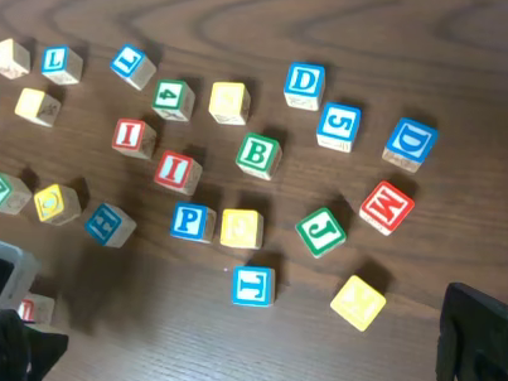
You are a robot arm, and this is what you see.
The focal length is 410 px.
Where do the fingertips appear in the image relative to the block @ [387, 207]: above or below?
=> Below
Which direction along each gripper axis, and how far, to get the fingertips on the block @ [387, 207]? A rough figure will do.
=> Right by 13cm, then down by 8cm, then forward by 21cm
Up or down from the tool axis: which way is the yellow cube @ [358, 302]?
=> Down
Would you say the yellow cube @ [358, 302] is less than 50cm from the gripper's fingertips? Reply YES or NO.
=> YES
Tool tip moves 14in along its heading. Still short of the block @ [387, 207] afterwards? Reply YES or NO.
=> NO
